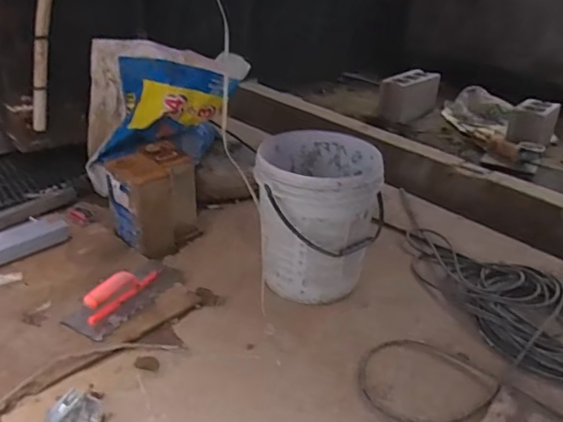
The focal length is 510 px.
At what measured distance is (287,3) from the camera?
2.656m

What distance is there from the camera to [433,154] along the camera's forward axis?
193.4 centimetres

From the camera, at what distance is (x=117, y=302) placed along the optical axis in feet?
3.813

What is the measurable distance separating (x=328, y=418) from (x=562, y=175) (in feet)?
4.798

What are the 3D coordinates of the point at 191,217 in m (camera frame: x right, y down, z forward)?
(-0.252, 0.019, 1.465)

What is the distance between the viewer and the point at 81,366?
1.035 meters

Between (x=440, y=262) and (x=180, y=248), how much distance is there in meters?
0.715

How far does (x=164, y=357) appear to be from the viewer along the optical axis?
1068 mm

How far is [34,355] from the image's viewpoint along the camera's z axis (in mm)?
1050

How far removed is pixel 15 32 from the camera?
141.7 centimetres

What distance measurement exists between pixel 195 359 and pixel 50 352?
28.6 centimetres

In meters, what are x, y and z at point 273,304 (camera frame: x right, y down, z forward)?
(-0.019, 0.219, 1.198)

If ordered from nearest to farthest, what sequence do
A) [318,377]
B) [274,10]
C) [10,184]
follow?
1. [318,377]
2. [10,184]
3. [274,10]

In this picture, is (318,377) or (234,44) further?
(234,44)

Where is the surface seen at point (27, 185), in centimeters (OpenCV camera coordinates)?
(-76.2, -7.6, 159.5)

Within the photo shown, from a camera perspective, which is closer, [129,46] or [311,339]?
[311,339]

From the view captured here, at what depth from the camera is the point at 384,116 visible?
232.3cm

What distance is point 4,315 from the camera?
114.8cm

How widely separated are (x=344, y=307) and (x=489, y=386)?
369mm

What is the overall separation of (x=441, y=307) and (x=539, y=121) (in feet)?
3.593

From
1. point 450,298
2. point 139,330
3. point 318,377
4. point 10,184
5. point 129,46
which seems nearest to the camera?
point 318,377

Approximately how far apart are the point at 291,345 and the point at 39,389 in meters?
0.485

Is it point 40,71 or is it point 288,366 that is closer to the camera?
point 288,366
